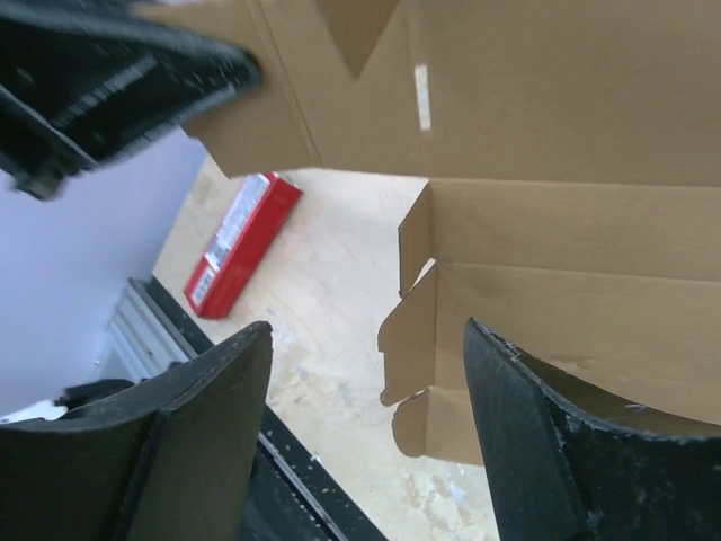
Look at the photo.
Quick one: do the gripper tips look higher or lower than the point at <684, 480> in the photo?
Higher.
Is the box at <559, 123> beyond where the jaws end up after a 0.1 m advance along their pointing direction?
No.
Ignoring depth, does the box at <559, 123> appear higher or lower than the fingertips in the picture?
Higher.
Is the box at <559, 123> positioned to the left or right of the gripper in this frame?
right
